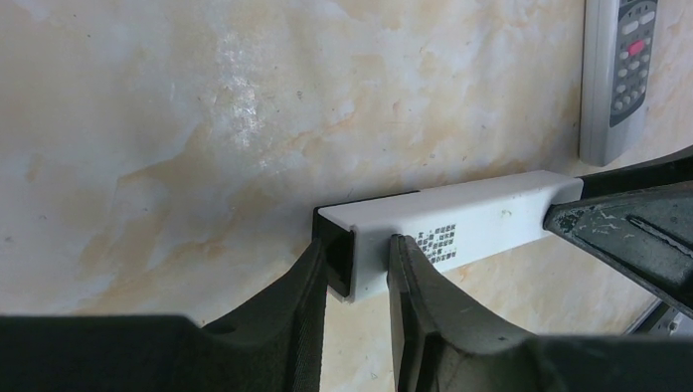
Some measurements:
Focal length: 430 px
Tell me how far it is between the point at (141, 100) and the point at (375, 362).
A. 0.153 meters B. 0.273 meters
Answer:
A.
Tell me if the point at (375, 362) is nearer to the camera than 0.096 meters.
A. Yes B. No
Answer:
B.
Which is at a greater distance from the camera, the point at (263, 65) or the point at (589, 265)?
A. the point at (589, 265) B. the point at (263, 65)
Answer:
A.
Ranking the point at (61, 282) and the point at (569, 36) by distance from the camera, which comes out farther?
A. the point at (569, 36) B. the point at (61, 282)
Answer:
A.
